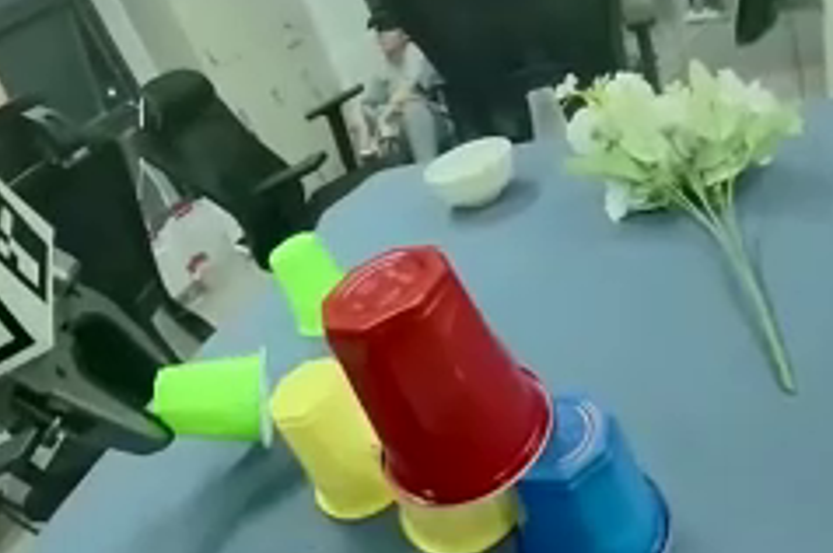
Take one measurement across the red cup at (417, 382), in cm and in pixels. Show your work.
True size: about 5.0 cm
Edges: (367, 408), (498, 342)
Apparent size = sqrt((498 - 367)^2 + (408 - 342)^2) = 147 px
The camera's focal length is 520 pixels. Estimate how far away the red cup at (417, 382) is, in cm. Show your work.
Depth = focal length * true size / apparent size = 520 * 5.0 / 147 = 17.7 cm
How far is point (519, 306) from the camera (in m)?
0.41
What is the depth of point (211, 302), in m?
2.66
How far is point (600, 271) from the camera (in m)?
0.41
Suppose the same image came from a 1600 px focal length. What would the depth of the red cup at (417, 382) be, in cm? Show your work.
Depth = focal length * true size / apparent size = 1600 * 5.0 / 147 = 54.4 cm
